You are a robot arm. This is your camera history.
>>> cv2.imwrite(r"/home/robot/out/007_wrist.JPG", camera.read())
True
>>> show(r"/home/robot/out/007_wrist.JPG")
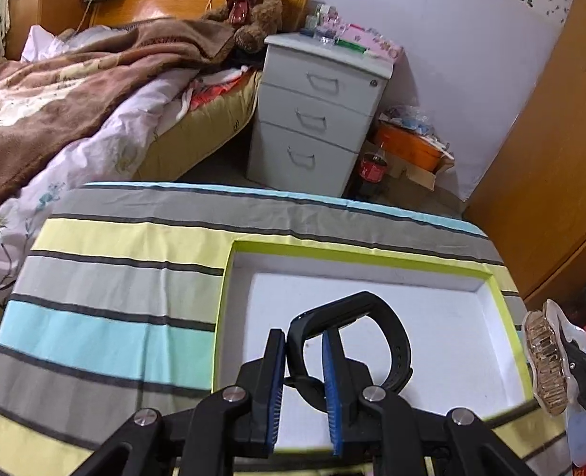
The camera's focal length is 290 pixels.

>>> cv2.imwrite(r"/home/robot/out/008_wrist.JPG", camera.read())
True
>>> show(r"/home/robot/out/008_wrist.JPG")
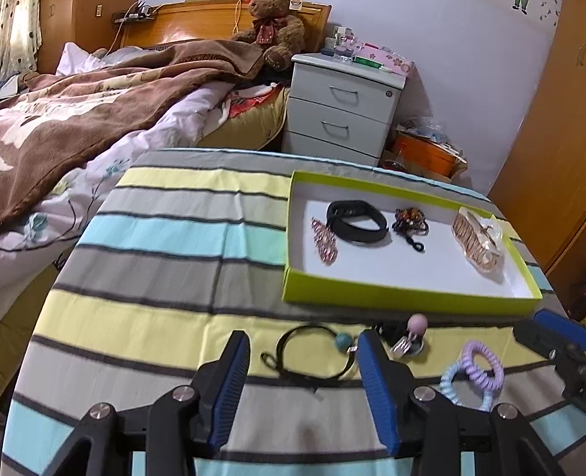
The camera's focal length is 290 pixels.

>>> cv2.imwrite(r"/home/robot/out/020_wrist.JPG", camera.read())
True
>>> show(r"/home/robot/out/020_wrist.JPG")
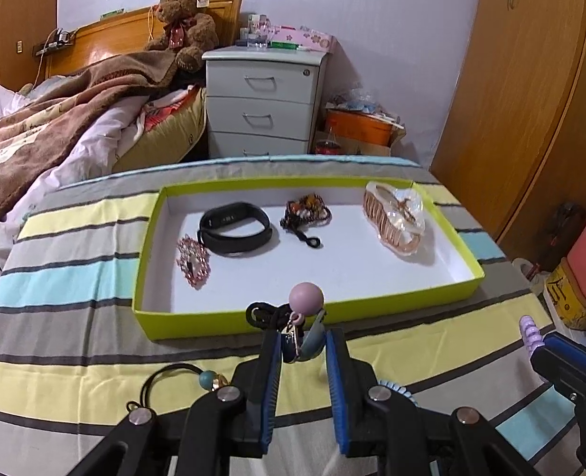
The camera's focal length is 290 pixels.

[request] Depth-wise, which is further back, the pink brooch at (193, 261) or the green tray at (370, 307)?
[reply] the pink brooch
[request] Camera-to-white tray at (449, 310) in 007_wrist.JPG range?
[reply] roughly 26.1 centimetres
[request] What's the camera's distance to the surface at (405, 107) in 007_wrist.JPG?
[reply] roughly 112.5 centimetres
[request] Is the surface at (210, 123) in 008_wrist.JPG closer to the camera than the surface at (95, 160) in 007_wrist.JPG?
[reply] no
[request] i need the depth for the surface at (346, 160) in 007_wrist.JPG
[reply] roughly 96.8 centimetres
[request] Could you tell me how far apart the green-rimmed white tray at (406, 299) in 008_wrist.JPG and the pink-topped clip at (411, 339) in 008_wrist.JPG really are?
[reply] roughly 3.5 centimetres
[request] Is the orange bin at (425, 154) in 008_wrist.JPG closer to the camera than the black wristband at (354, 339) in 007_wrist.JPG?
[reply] no
